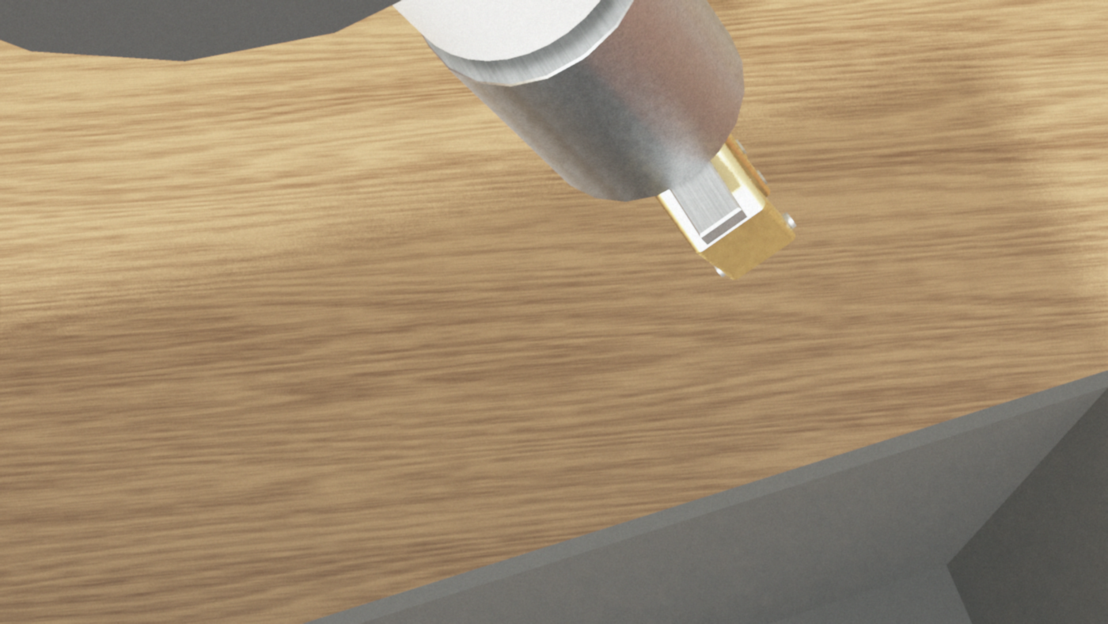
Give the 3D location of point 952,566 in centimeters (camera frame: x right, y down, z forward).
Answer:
(13.6, 8.7, 58.7)

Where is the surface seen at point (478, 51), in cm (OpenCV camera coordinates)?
(-1.5, -5.1, 33.5)

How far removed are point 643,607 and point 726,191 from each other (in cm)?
15.8

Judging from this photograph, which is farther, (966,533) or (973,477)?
(966,533)

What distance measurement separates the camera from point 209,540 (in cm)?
58.9

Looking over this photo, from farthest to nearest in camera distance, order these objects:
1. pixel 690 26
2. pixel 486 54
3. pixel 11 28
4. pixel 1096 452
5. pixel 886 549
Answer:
pixel 886 549, pixel 1096 452, pixel 690 26, pixel 486 54, pixel 11 28

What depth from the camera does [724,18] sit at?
2.246 feet

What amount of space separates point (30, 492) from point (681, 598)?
0.24 meters

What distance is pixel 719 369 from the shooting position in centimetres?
62.2

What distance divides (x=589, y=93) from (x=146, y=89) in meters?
0.36

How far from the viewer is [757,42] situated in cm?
68.1

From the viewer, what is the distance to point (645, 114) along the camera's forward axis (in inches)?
14.15

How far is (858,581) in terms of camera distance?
0.57m

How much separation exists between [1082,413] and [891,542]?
0.09m

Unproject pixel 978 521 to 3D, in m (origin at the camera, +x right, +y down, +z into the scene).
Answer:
(0.134, 0.066, 0.542)

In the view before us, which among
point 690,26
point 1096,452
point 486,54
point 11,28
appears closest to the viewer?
point 11,28

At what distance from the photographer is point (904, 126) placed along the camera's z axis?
66.8 cm

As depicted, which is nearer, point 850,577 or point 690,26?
point 690,26

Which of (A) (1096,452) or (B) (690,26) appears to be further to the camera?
(A) (1096,452)

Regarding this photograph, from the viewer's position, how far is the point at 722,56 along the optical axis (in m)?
0.38

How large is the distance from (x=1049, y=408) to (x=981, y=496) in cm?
7.5

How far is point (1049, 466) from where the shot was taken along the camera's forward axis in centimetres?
48.9
